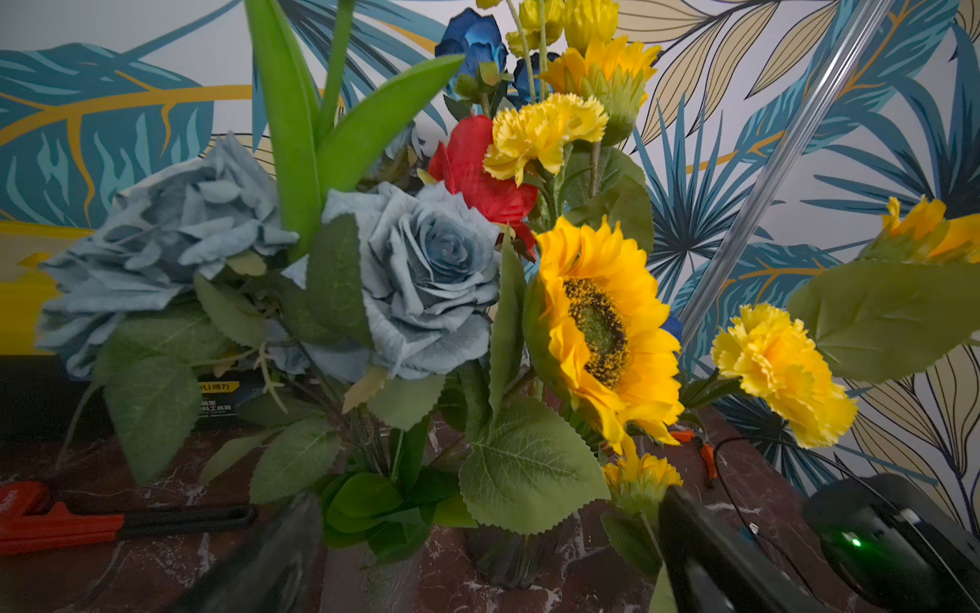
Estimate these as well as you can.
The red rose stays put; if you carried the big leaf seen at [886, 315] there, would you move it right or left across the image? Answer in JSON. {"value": "left"}
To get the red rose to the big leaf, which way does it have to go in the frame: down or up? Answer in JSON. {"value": "down"}
